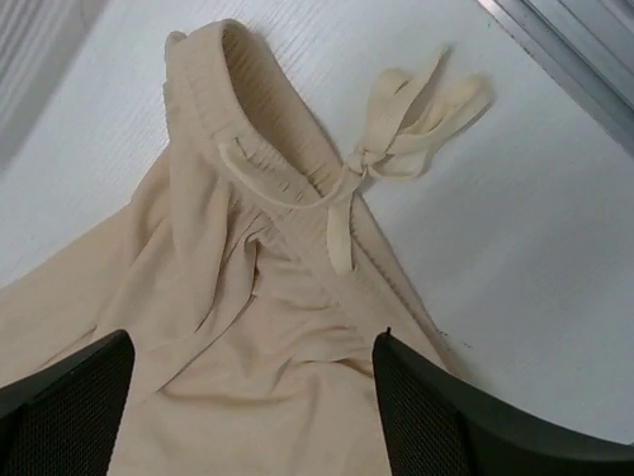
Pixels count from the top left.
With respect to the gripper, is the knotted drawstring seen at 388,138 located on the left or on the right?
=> right
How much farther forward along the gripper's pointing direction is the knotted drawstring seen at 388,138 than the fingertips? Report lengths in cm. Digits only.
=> 15.0
